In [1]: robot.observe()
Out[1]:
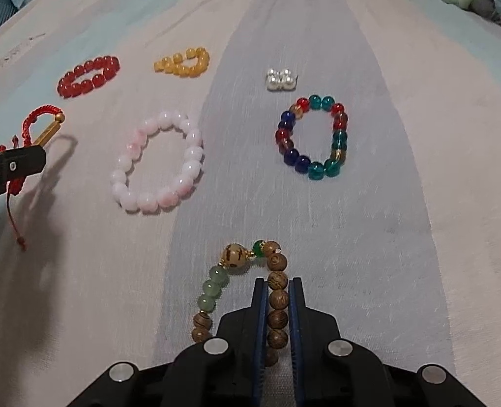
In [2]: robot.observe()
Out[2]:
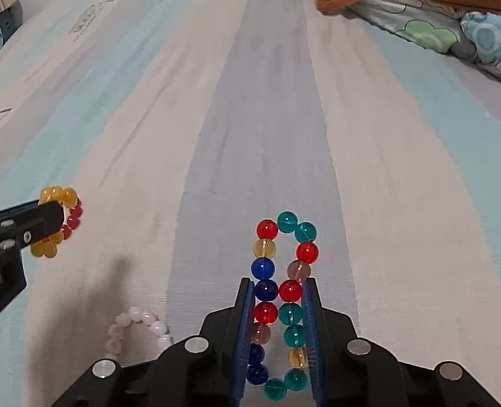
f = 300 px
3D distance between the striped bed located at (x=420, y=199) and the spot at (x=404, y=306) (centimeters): 11.6
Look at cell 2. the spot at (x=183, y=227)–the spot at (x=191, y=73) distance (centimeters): 29.7
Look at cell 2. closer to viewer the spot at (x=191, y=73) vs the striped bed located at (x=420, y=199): striped bed located at (x=420, y=199)
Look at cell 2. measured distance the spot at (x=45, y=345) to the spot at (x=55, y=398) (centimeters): 4.8
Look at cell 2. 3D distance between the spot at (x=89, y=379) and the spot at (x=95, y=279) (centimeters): 20.3
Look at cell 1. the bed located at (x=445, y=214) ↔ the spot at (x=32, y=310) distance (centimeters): 25.1
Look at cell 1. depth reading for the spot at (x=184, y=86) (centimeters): 23.8
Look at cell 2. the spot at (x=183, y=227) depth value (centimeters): 26.4
